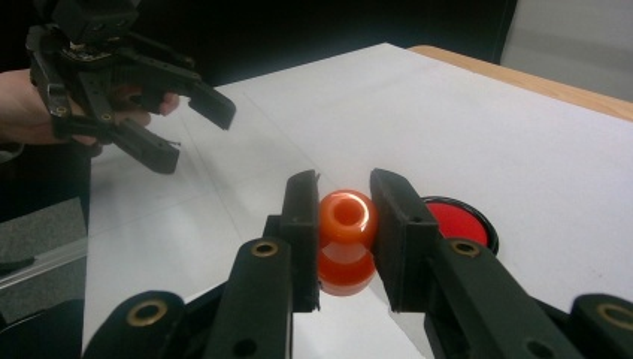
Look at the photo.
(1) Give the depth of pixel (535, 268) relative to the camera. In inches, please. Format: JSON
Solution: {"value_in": 8.0}
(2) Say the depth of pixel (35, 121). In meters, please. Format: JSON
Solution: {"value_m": 0.240}
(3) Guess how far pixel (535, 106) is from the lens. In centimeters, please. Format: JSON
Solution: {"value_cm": 36.8}
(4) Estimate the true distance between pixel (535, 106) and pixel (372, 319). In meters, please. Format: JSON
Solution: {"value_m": 0.327}
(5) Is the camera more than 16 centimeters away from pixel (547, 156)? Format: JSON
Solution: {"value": true}
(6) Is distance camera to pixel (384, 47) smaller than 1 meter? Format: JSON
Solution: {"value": true}
